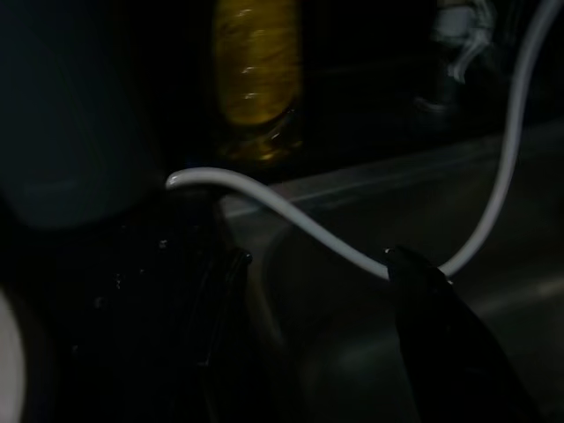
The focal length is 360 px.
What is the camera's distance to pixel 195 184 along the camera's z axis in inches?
11.47

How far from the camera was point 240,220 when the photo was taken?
284 mm

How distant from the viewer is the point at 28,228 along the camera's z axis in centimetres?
23.0

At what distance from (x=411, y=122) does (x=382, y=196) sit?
0.334ft

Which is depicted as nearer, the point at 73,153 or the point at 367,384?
the point at 73,153

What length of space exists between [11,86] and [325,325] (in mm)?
303

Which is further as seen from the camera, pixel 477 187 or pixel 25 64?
pixel 477 187

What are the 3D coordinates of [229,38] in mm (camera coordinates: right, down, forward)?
(-44, -136, 282)

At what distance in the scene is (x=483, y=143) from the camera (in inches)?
14.18

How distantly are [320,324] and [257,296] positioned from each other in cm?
13.2

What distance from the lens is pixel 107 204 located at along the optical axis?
24.4 centimetres

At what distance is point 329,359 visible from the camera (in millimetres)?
355

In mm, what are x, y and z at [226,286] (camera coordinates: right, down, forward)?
(-14, 18, 84)

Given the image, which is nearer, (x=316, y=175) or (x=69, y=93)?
(x=69, y=93)

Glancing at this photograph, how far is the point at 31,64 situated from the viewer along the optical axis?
0.18 meters

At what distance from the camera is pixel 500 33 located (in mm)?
328

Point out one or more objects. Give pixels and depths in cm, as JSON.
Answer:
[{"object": "white hose", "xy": [291, 217], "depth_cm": 28.8}]

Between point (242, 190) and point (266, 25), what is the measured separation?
132 mm
